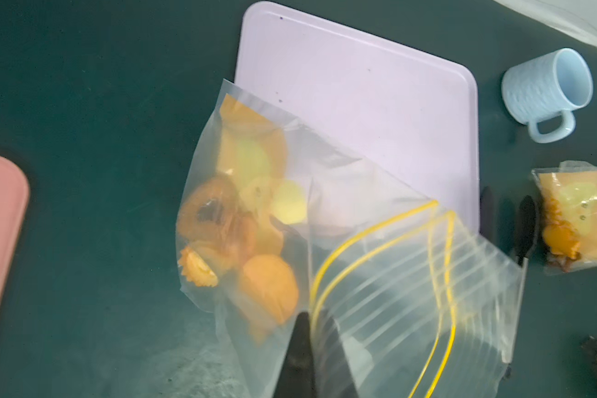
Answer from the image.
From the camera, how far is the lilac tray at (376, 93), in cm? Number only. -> 44.6
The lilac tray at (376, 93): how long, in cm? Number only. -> 39.8
